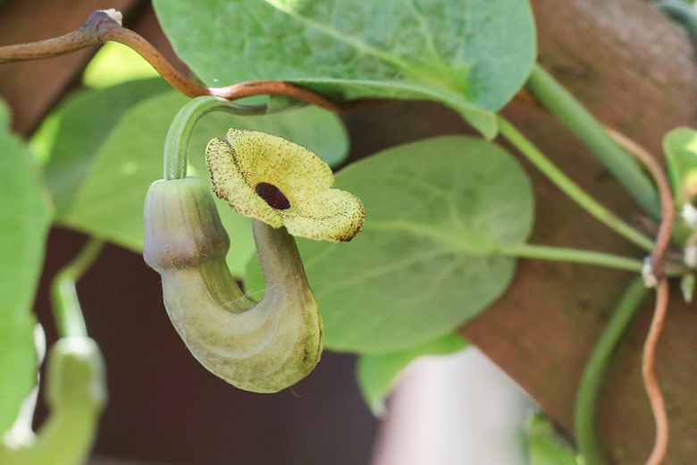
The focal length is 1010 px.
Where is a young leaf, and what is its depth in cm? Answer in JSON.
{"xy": [143, 167], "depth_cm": 19.6}
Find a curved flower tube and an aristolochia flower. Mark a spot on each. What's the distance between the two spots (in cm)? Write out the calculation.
Curved flower tube: pixel (218, 298), depth: about 13.3 cm
Aristolochia flower: pixel (282, 186), depth: about 13.6 cm
Gap across the image: about 1.7 cm
Depth gap = 13.6 - 13.3 = 0.3 cm
Total distance = sqrt(gap across the image^2 + depth gap^2) = sqrt(1.7^2 + 0.3^2) = 1.7 cm
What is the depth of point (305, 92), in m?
0.16
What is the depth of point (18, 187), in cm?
21.4
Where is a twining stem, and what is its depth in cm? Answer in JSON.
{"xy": [652, 378], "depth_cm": 17.9}
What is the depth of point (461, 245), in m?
0.20
